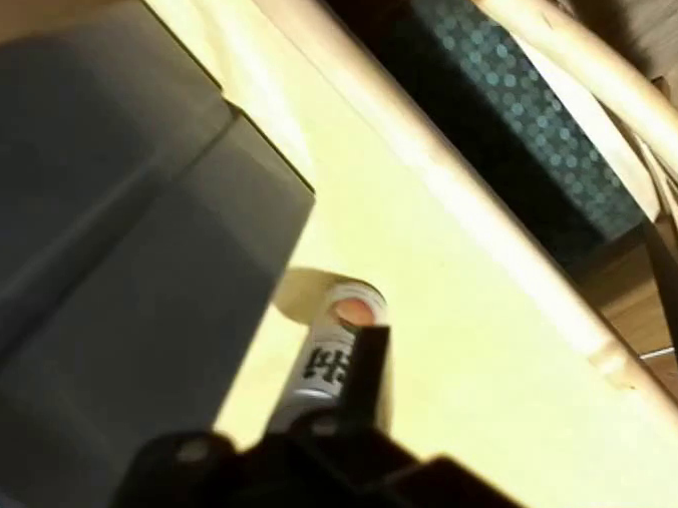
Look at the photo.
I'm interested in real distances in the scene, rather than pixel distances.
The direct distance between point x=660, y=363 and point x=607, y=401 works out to 0.971 meters.
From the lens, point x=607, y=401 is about 0.621 meters away.
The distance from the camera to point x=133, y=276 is 0.392 meters.
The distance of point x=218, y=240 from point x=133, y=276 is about 0.076 meters.
